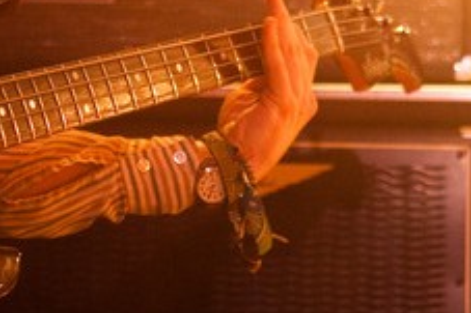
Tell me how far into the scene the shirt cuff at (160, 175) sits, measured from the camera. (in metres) 1.715 m
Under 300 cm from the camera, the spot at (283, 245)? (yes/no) yes
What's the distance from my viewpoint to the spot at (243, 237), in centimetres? 169.4 cm
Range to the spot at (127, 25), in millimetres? 1893 mm
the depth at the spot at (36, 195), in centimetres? 166.5 cm
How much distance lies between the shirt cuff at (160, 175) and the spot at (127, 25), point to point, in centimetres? 23.8 cm
